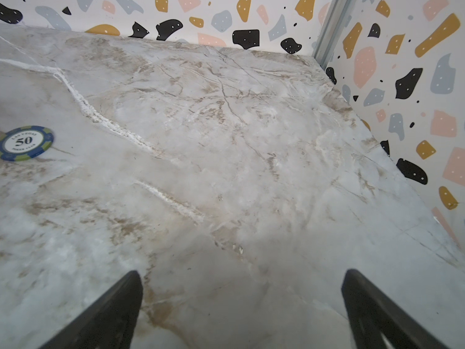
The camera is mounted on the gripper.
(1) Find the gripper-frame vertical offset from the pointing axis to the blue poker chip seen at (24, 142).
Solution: It's 0.021 m up in the gripper's frame.
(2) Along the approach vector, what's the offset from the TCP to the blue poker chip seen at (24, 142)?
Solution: 0.106 m along the approach axis.
